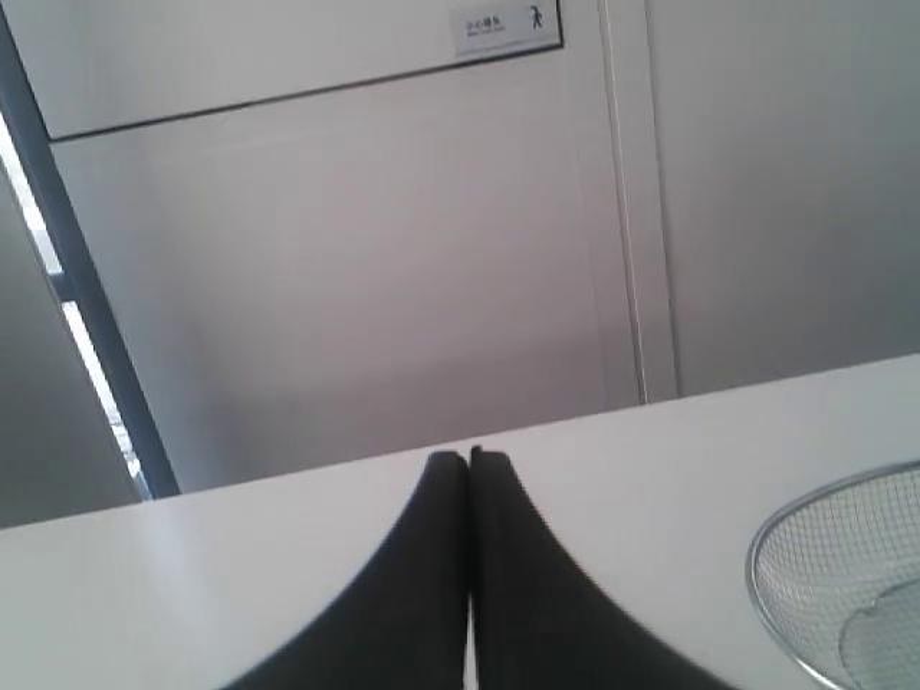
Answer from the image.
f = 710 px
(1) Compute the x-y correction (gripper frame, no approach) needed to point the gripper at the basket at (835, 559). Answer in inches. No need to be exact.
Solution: right: 10 in and down: 10 in
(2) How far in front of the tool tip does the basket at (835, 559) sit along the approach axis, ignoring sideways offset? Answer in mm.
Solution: 283 mm
